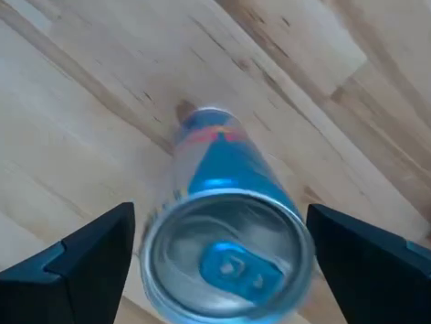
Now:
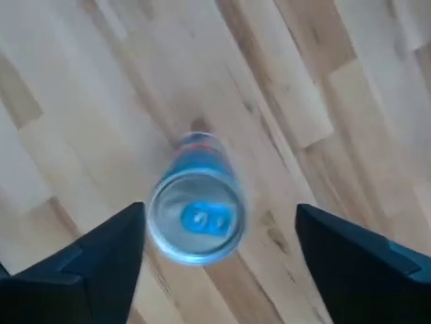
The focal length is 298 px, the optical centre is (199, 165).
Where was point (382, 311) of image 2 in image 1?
on the gripper
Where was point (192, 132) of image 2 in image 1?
[181, 118]
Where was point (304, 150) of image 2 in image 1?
[332, 98]
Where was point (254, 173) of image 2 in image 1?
[275, 147]
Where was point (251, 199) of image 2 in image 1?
[281, 180]
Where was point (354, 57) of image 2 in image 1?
out of view
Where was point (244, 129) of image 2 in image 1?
[245, 95]
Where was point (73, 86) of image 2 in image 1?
[15, 113]
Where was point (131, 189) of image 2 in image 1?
hidden
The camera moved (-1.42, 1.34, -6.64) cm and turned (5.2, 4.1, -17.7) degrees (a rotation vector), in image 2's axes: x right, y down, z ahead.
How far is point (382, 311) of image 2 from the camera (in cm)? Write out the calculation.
In image 1: it moves with the camera, so can't triangulate
Depth ~ 6.5 cm
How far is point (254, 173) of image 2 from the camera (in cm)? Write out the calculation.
In image 1: (275, 147)
Lens distortion: small
Without the rotation = (275, 147) rotated by (-5.2, -4.1, 17.7) degrees = (251, 194)
Disparity in y = 194 - 173 = 21 px
Pixels from centre = 194 - 165 = 29 px
Depth = (focal length * move down - pixels from centre * move ahead) / disparity = (298 * 1.34 - 29 * (-6.64)) / 21 = (399.32 - (-192.56)) / 21 = 591.88 / 21 = 28.2 cm
